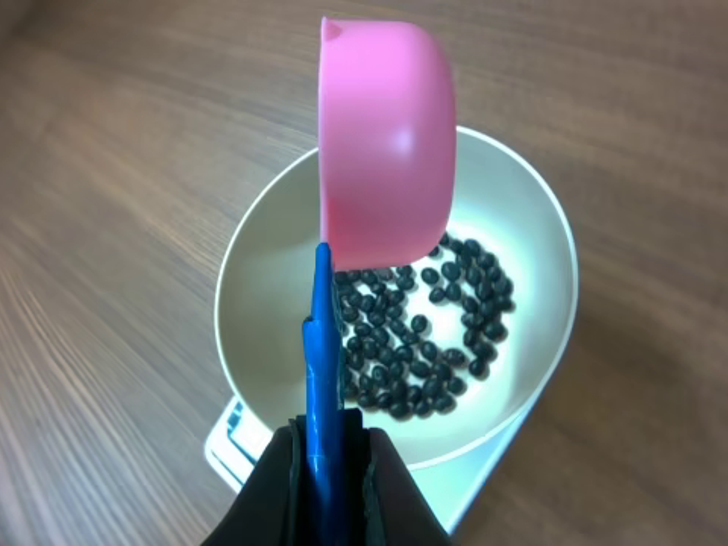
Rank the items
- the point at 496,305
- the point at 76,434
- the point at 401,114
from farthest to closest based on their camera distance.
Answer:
the point at 76,434 > the point at 496,305 > the point at 401,114

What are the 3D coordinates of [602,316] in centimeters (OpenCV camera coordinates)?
(13.3, 2.4, 28.3)

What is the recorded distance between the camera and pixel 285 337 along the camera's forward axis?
0.915 feet

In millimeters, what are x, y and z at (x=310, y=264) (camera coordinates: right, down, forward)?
(-33, -5, 295)

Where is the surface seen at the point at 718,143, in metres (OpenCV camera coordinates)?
(0.207, -0.076, 0.298)

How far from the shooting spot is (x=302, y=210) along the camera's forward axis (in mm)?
278

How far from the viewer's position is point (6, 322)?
451 mm

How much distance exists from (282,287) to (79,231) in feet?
0.97

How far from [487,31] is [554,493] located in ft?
1.07

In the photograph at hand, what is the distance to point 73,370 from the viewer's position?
1.311 feet

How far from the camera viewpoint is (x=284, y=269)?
0.28 metres

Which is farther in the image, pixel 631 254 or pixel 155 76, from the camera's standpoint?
pixel 155 76

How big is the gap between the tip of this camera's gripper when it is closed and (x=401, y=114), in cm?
7.8

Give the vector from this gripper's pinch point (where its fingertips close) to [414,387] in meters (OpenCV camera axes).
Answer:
(0.032, 0.025, 0.163)

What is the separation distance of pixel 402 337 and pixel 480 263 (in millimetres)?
58

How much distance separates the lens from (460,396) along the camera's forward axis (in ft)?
0.83

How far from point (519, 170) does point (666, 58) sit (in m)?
0.19

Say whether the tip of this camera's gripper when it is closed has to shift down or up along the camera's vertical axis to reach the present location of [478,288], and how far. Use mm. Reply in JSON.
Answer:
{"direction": "up", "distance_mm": 26}

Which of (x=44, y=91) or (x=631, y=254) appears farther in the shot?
(x=44, y=91)

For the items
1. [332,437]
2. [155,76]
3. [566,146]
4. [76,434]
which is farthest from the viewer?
[155,76]

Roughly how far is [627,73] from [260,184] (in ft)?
0.91

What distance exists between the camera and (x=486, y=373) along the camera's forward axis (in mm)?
251

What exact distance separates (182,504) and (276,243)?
0.19 metres

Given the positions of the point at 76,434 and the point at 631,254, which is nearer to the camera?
the point at 631,254

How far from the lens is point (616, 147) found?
31.7cm

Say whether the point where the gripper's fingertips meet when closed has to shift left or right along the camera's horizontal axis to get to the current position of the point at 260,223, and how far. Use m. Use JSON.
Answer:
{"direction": "left", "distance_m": 0.051}

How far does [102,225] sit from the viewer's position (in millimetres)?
454
